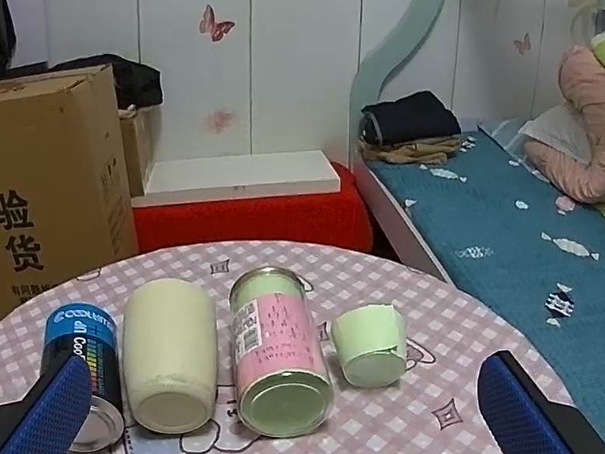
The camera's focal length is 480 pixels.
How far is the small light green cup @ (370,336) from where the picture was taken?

From the viewpoint of this photo, the small light green cup @ (370,336) is 35.4 cm away.

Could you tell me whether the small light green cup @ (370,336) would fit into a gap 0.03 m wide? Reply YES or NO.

NO

